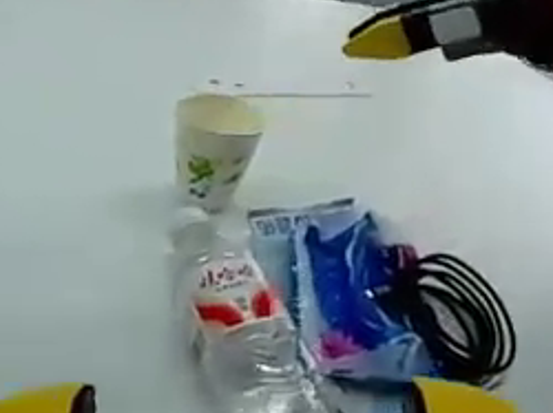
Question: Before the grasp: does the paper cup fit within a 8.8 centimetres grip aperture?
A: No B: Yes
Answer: B

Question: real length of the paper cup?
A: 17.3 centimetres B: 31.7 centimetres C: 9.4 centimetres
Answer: C

